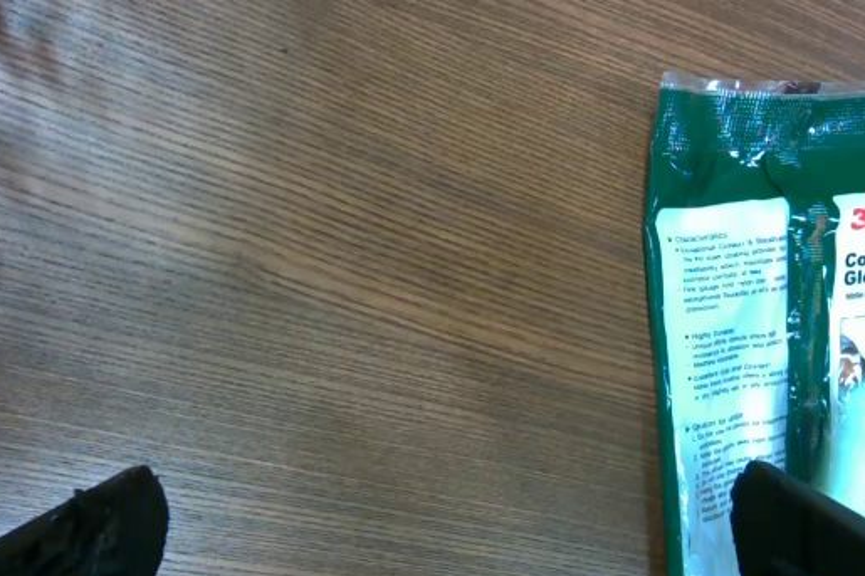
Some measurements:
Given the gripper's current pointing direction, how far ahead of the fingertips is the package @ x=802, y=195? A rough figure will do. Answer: In the pointing direction, the distance still to close between the jaws and the package @ x=802, y=195 is 13 cm.
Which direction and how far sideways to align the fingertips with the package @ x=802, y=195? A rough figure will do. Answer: The horizontal offset in the image from the tool tip to the package @ x=802, y=195 is 13 cm right.
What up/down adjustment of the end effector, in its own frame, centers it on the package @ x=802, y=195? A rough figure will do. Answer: In the wrist camera image, the vertical offset of the package @ x=802, y=195 from the gripper's pointing line is 2 cm up.
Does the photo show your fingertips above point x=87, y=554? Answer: Yes.
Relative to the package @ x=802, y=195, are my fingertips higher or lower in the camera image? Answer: In the camera image, the fingertips appear lower than the package @ x=802, y=195.
